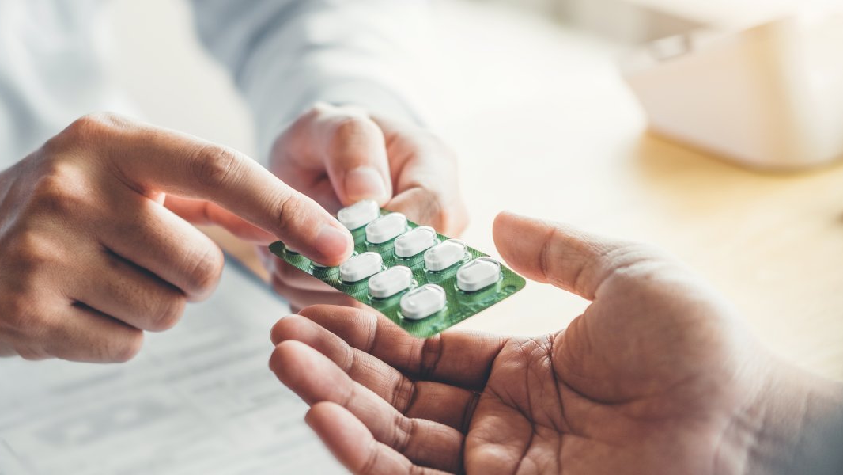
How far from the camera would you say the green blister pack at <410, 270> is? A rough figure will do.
0.43m
